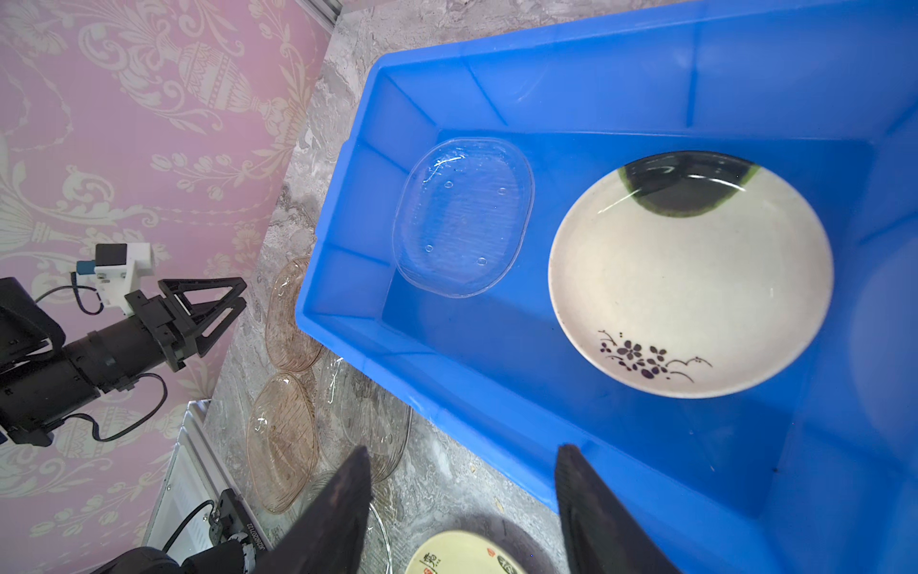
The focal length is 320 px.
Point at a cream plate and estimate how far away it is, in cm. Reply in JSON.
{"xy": [690, 264], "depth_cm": 21.4}
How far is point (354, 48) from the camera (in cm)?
50.6
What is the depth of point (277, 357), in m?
0.473
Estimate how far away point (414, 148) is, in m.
0.346
